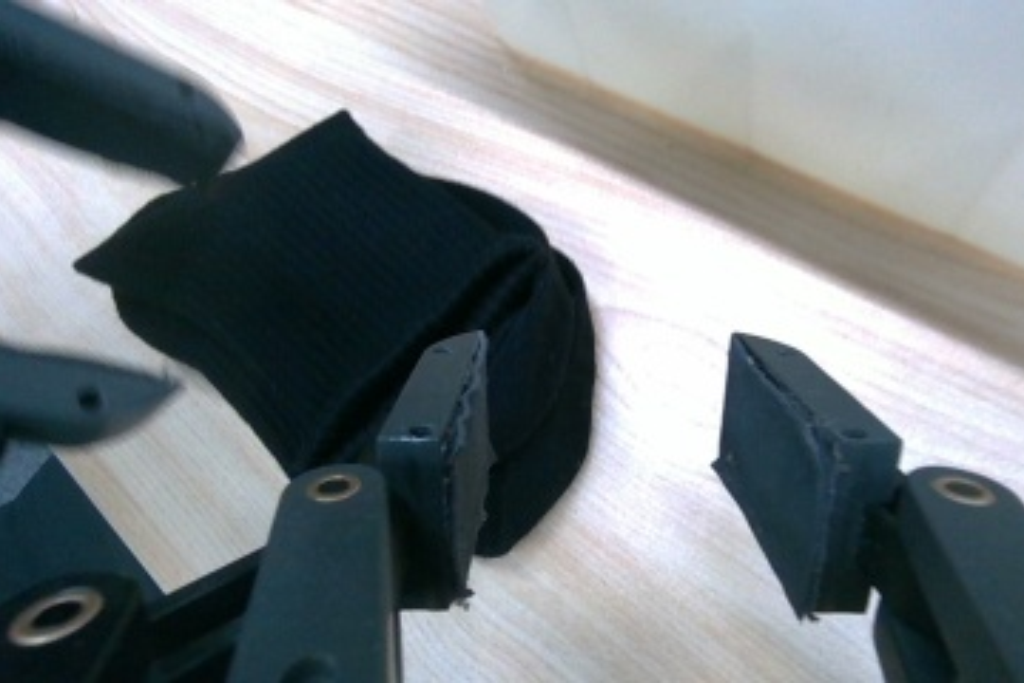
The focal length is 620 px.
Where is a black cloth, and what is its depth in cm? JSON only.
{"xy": [305, 266], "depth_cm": 17.1}
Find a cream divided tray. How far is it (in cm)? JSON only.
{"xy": [968, 109], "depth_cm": 11.6}
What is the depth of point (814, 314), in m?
0.16
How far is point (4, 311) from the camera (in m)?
0.23
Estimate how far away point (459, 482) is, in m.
0.07
